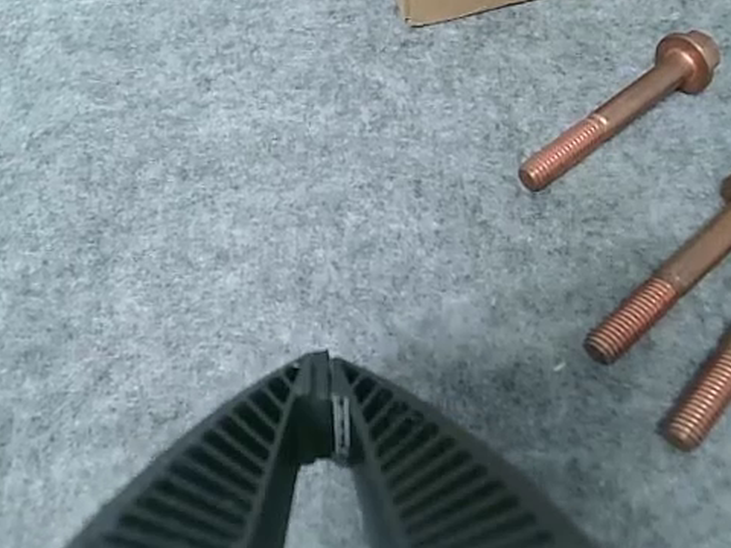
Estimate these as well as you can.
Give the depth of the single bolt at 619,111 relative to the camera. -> It's 8.2 inches away.
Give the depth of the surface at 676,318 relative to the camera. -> It's 7.4 inches away.
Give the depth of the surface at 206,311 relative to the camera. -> It's 7.7 inches away.
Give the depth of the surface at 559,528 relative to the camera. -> It's 3.3 inches away.
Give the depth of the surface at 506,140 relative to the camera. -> It's 8.6 inches away.
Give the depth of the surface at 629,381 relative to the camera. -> It's 7.1 inches away.
